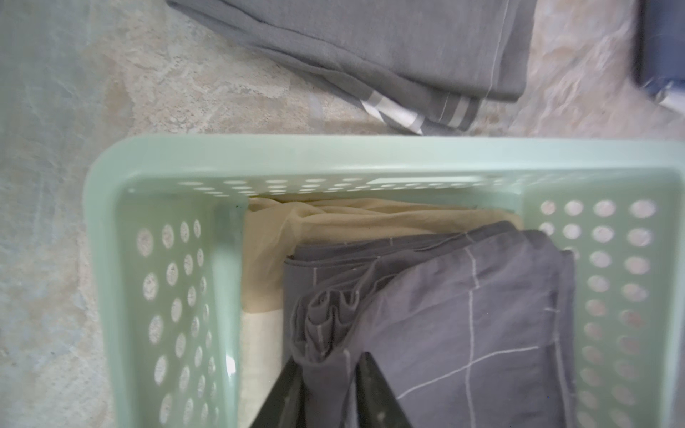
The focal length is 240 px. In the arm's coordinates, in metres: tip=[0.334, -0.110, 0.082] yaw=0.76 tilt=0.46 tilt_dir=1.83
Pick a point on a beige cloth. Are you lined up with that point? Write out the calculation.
Beige cloth: at (334, 222)
Going straight down, the gripper lands at: (336, 354)
Offset right in the picture ≈ 0.009 m
Offset up in the picture ≈ 0.045 m
Picture right, in the arm's axes = (cos(yaw), sin(yaw)) = (cos(0.76), sin(0.76)) = (0.725, 0.689)
Picture up, in the arm's axes = (-sin(yaw), cos(yaw)) = (-0.689, 0.725)
Move = offset right * picture right + offset up * picture up = 0.009 * (0.725, 0.689) + 0.045 * (-0.689, 0.725) = (-0.024, 0.039) m
New position = tip + move = (0.334, -0.110) + (-0.024, 0.039) = (0.310, -0.071) m
Distance to move = sqrt((-0.024)^2 + 0.039^2) = 0.046 m
Lined up (within 0.02 m)? 0.046 >= 0.02, so no
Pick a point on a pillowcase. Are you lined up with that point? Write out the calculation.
Pillowcase: at (462, 314)
Going straight down, the gripper lands at: (336, 354)
Offset right in the picture ≈ 0.065 m
Offset up in the picture ≈ 0.004 m
Picture right, in the arm's axes = (cos(yaw), sin(yaw)) = (cos(0.76), sin(0.76)) = (0.725, 0.689)
Picture up, in the arm's axes = (-sin(yaw), cos(yaw)) = (-0.689, 0.725)
Move = offset right * picture right + offset up * picture up = 0.065 * (0.725, 0.689) + 0.004 * (-0.689, 0.725) = (0.044, 0.048) m
New position = tip + move = (0.334, -0.110) + (0.044, 0.048) = (0.378, -0.062) m
Distance to move = sqrt(0.044^2 + 0.048^2) = 0.065 m
Lined up (within 0.02 m)? 0.065 >= 0.02, so no
